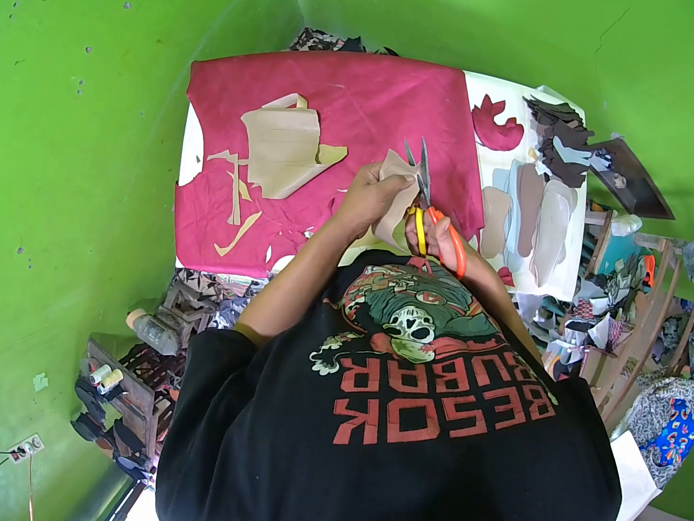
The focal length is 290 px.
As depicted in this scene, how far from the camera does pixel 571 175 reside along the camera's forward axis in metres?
0.609

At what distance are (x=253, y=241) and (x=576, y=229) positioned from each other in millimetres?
912

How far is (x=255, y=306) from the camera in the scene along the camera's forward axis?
15.05 inches

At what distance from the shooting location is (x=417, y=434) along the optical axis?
16.3cm

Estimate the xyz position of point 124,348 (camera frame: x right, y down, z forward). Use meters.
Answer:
(-1.212, 0.487, 1.186)

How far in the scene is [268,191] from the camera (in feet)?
2.241

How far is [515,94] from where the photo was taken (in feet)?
2.041

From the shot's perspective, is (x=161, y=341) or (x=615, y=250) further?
(x=161, y=341)

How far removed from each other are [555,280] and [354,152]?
0.664 meters

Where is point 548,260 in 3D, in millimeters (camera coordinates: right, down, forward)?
(561, 4, 674)

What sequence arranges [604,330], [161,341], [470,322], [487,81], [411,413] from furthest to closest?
[161,341] > [604,330] > [487,81] > [470,322] > [411,413]

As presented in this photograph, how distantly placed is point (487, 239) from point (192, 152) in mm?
810

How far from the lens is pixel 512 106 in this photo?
0.629 meters

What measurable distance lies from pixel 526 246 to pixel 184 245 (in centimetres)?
92.7

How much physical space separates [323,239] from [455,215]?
405 millimetres

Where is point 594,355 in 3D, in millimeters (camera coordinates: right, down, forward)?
(941, 373, 764)

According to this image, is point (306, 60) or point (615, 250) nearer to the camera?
point (306, 60)

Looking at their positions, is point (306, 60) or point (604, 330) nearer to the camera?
point (306, 60)

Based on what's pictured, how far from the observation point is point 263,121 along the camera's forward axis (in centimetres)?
65.1

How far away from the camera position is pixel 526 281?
2.285 feet

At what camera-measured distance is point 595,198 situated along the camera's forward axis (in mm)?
1300

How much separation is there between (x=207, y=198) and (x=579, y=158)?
1.026 metres

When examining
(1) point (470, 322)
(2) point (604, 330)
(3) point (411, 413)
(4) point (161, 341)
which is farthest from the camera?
(4) point (161, 341)
